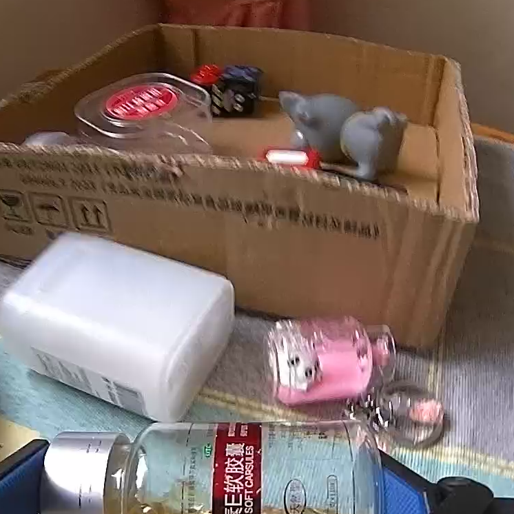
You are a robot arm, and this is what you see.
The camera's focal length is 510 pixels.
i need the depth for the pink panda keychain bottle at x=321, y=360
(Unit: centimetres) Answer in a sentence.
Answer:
In this image, the depth of the pink panda keychain bottle at x=321, y=360 is roughly 19.6 cm.
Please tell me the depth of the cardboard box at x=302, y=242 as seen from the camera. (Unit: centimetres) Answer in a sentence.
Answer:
The z-distance from the camera to the cardboard box at x=302, y=242 is 19.9 cm.
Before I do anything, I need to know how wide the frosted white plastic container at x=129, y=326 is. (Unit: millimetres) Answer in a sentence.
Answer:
The true width of the frosted white plastic container at x=129, y=326 is 63 mm.
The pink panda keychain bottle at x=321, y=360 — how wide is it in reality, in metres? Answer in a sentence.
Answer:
From the image, the width of the pink panda keychain bottle at x=321, y=360 is estimated at 0.032 m.
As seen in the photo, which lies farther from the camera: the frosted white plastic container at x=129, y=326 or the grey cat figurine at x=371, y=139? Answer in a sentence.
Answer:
Ranking the frosted white plastic container at x=129, y=326 and the grey cat figurine at x=371, y=139 by depth, the farther comes out as the grey cat figurine.
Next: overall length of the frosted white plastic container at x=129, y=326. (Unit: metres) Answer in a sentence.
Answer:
The real-world length of the frosted white plastic container at x=129, y=326 comes to approximately 0.092 m.
